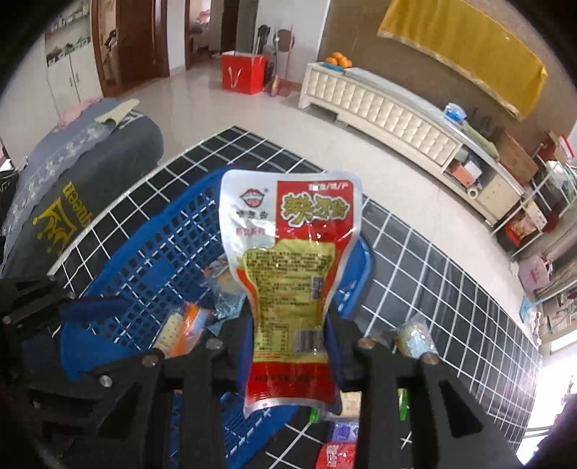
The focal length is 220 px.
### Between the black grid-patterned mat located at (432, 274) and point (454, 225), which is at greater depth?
point (454, 225)

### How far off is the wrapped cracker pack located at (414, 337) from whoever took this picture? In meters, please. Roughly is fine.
0.24 m

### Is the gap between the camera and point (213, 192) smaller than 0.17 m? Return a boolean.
false

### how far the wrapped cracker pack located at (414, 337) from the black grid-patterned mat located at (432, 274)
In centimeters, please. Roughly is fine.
14 cm

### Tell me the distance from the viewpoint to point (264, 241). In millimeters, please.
115 mm

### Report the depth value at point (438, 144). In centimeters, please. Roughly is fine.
105 cm

